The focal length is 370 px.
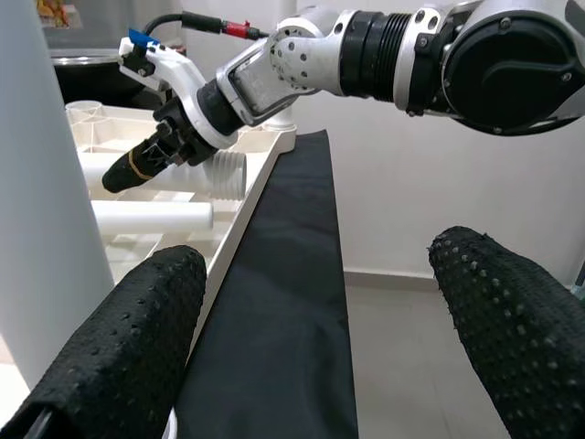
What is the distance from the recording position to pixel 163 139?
12.21 inches

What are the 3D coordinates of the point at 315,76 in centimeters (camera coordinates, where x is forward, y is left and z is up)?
(27.1, -1.7, 10.8)

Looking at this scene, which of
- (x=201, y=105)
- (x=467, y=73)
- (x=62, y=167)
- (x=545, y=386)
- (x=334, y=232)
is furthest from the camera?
(x=334, y=232)

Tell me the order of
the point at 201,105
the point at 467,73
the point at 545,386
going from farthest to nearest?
the point at 201,105 > the point at 467,73 > the point at 545,386

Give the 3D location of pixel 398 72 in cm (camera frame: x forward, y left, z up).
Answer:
(24.0, -6.8, 9.9)

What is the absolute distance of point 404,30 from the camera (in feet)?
0.770

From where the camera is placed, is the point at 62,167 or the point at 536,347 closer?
the point at 536,347

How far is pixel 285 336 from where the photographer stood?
29.0 centimetres

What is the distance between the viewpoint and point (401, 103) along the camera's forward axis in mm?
253

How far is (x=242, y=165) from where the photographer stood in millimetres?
365

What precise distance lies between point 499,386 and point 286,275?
27.8 cm

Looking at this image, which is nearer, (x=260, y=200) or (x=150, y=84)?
(x=150, y=84)

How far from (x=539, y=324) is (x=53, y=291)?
0.488ft

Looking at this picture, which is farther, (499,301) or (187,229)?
(187,229)

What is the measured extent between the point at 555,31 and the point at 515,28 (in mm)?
18

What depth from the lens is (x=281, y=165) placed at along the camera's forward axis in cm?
55.1

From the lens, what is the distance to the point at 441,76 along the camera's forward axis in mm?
222

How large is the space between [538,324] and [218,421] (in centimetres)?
21.6

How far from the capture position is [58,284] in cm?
13.5

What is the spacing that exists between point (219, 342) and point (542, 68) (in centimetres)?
26.7

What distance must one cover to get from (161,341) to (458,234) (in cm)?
7.3

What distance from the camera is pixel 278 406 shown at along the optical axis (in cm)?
24.2

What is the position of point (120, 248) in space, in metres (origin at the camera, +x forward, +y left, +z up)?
(0.329, 0.154, -0.022)
